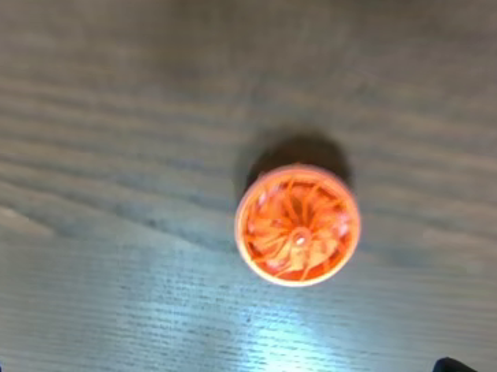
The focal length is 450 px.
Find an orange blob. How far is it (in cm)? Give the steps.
Location: (296, 219)
Endpoints: (236, 225), (359, 225)
Apparent span = 359 − 236 = 123 px
Real span ≈ 5.1 cm
Distance = focal length × real span / apparent span = 450 × 5.1 / 123 = 18.7 cm
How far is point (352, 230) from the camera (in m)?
0.184
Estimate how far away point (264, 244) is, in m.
0.189
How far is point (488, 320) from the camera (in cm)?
21.2
